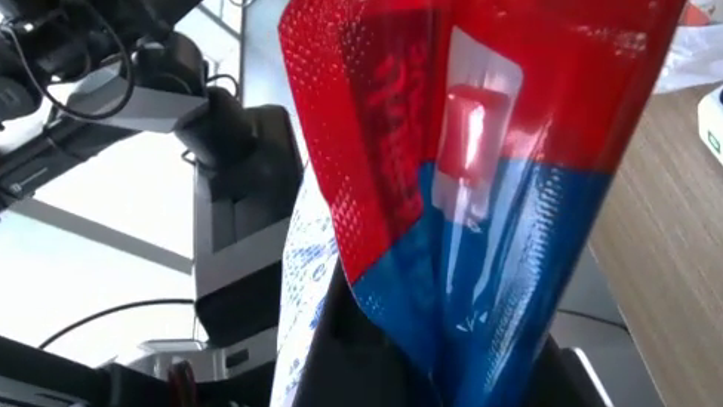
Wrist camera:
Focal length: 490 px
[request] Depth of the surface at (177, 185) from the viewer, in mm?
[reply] 2009 millimeters.
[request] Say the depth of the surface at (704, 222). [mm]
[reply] 386 millimeters.
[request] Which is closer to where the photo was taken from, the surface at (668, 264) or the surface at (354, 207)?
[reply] The surface at (354, 207).
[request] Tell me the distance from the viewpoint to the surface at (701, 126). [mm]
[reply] 393 millimeters.
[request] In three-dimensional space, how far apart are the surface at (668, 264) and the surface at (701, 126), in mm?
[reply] 116 millimeters.
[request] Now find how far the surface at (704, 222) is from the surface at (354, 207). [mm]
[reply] 423 millimeters.
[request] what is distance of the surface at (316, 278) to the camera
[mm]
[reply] 123 millimeters.
